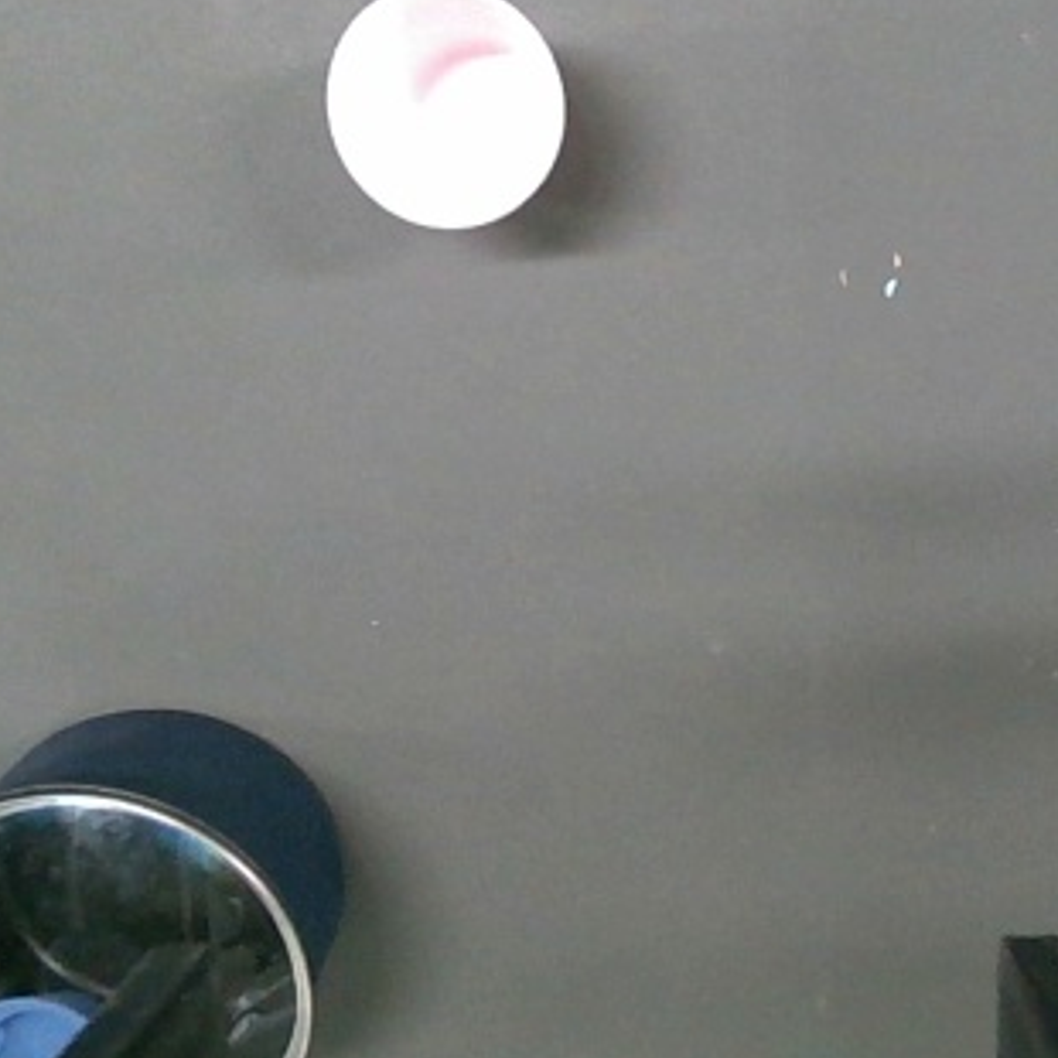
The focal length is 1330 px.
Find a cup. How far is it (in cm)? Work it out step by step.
Position in the image: (445, 104)
Endpoints: (325, 107), (564, 107)
Apparent span = 564 - 325 = 239 px
Actual span: about 8.0 cm
Depth = focal length * actual span / apparent span = 1330 * 8.0 / 239 = 44.5 cm
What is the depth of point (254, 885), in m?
0.502
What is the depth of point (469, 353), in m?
0.530
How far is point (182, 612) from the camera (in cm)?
55.8
